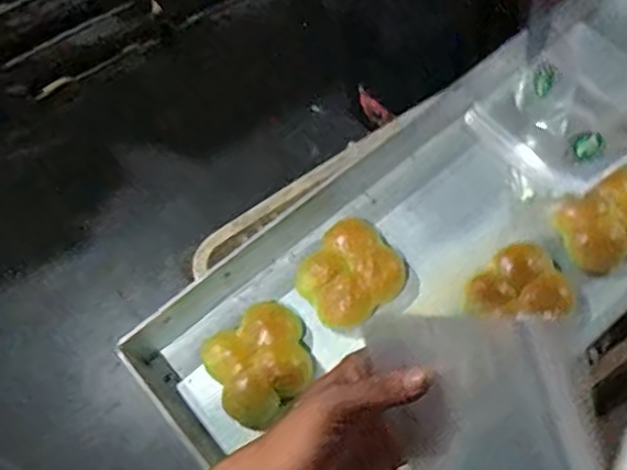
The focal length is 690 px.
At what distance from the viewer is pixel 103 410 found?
5.183 ft

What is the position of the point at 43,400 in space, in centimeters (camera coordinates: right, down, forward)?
(-55.5, 35.8, 157.6)

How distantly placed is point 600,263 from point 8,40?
4.592 ft

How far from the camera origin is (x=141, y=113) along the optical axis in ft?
6.210

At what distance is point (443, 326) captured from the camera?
1.539ft

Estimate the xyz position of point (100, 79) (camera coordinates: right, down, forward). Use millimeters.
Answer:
(-493, -369, 1838)

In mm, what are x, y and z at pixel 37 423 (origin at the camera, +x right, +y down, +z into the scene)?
(-564, 405, 1566)

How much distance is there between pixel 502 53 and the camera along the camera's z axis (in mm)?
881

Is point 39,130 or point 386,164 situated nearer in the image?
point 386,164

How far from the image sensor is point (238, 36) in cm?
181.3

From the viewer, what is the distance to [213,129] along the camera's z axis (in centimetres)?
183.7

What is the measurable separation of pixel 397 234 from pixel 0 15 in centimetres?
115.7

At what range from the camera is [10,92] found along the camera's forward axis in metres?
1.769

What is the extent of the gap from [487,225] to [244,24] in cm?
115.5

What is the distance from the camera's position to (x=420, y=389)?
0.386 m

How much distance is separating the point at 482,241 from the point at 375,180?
15.9cm

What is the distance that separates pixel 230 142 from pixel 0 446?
843 millimetres

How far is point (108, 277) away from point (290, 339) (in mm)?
998

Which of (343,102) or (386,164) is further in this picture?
(343,102)

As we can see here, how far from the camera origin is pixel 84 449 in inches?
61.31
